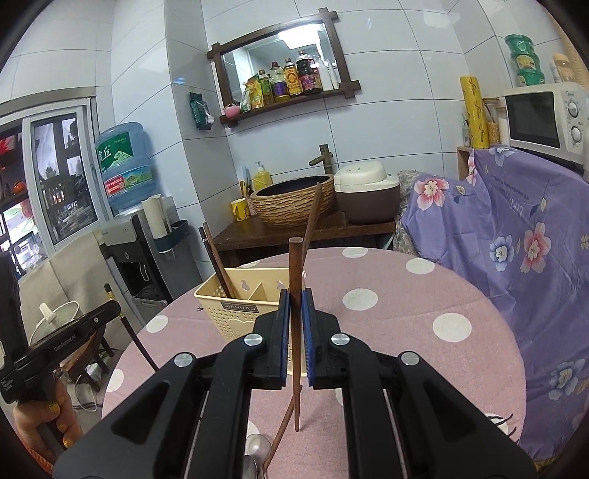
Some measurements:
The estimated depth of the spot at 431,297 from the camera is 14.6 in.
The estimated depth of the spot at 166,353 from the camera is 14.8 in.
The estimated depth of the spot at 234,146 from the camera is 48.2 in.
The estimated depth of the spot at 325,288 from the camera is 19.4 in.
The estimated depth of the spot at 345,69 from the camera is 35.0 in.
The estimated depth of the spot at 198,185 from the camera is 37.9 in.
